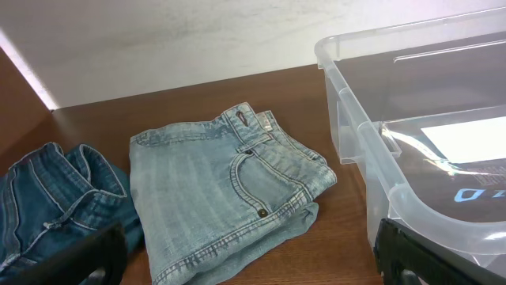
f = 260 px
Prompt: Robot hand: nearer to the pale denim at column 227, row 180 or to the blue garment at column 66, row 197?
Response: Considering the pale denim at column 227, row 180 and the blue garment at column 66, row 197, the one nearest the gripper tips turns out to be the pale denim.

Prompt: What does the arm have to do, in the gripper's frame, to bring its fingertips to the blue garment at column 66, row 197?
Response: The hand-frame displacement from the fingertips to the blue garment at column 66, row 197 is 21.7 cm to the left, 11.3 cm down and 16.5 cm forward.

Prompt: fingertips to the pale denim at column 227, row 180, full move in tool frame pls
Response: Using the gripper's own axes, the move from the fingertips to the pale denim at column 227, row 180 is 3.1 cm to the left, 10.1 cm down and 18.2 cm forward.

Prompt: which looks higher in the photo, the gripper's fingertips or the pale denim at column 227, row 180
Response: In the photo, the pale denim at column 227, row 180 appears higher than the gripper's fingertips.

